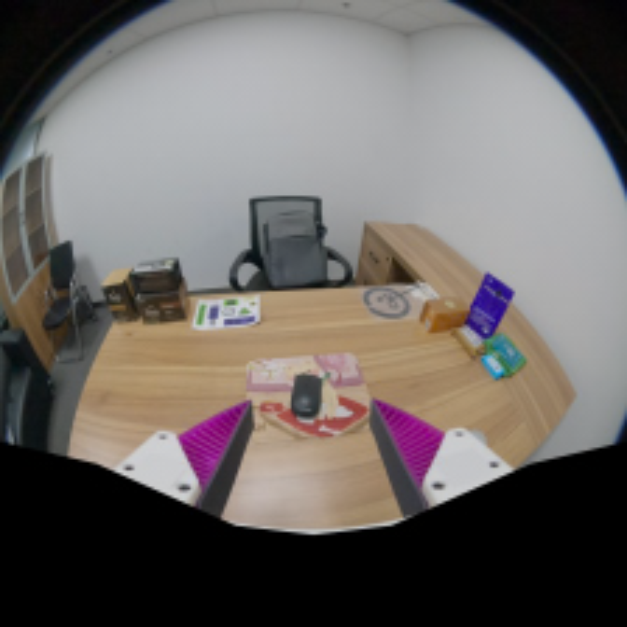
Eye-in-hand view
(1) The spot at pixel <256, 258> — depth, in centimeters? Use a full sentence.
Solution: The spot at pixel <256, 258> has a depth from the camera of 139.4 cm.
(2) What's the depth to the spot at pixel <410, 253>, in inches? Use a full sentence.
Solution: The spot at pixel <410, 253> lies at roughly 44.3 in from the camera.
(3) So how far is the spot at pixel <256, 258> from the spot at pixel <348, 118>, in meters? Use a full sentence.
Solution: The segment joining the spot at pixel <256, 258> and the spot at pixel <348, 118> has a length of 1.179 m.
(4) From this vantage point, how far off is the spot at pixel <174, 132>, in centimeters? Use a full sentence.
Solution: The spot at pixel <174, 132> sits 110.2 cm from the camera.
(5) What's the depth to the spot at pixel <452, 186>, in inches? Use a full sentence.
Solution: The distance between the lens and the spot at pixel <452, 186> is 46.8 in.
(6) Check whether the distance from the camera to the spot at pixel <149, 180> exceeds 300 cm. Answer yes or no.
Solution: no
